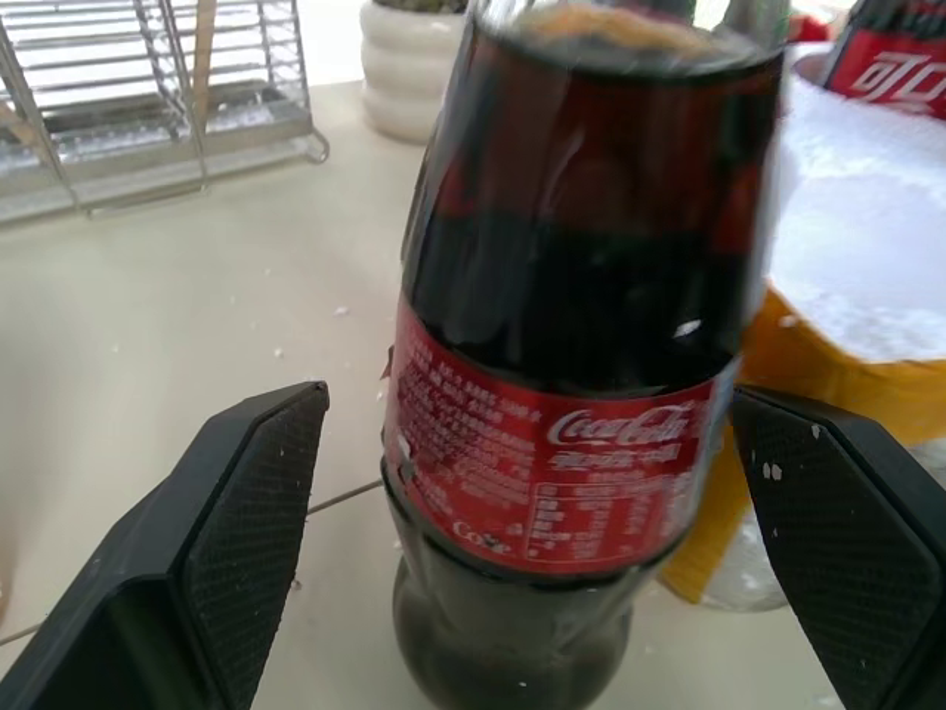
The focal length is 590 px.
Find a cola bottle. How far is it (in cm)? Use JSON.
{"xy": [599, 406], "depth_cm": 6.9}
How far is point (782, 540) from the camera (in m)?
0.081
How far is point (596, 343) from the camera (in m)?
0.067
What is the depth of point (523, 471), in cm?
7.5
